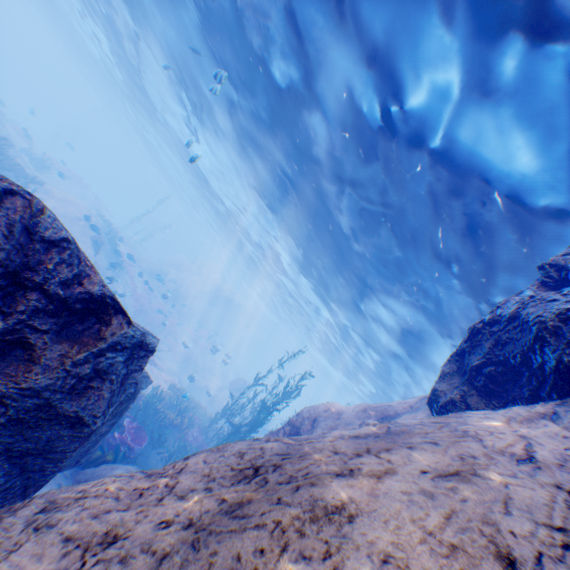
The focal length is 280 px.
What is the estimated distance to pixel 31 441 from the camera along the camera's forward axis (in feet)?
10.0

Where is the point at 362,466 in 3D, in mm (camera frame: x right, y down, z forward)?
(621, 1461, 2297)

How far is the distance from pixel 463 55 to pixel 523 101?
4.56 feet

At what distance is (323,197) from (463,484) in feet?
38.4

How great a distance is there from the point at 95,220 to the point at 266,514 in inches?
1054

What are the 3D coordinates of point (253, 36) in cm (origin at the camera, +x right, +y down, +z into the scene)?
(-105, -827, 951)

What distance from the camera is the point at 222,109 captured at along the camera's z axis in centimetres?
1495

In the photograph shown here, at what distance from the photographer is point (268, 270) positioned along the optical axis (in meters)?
31.5

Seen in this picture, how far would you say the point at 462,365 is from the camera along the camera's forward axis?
17.2 feet

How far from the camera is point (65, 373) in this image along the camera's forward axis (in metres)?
3.09

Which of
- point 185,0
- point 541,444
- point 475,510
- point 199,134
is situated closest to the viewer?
point 475,510

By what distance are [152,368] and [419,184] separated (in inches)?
774

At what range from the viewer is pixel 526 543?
1.65 m

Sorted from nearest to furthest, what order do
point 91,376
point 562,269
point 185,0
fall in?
point 91,376 → point 562,269 → point 185,0

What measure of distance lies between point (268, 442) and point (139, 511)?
50.8 inches

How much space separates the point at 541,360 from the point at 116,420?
21.7 ft

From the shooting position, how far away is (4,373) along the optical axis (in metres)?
2.78

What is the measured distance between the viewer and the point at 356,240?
41.3 feet

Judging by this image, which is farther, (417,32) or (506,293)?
(506,293)

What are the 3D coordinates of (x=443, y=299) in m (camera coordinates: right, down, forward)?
(5.78, 0.54, 10.41)

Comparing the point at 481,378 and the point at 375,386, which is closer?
the point at 481,378

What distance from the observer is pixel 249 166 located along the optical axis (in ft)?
55.2
